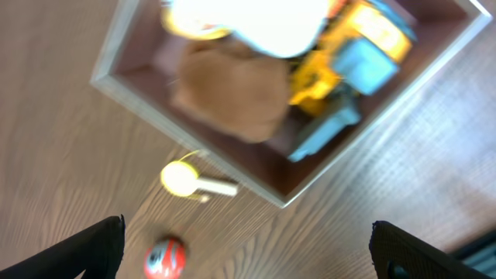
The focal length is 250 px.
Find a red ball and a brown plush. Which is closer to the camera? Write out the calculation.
Red ball: pixel (166, 256), depth ~ 35.6 cm
Brown plush: pixel (233, 88), depth ~ 19.5 cm
Depths: 19.5 < 35.6
Answer: brown plush
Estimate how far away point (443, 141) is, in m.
0.27
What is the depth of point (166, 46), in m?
0.27
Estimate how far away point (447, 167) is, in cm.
28.1
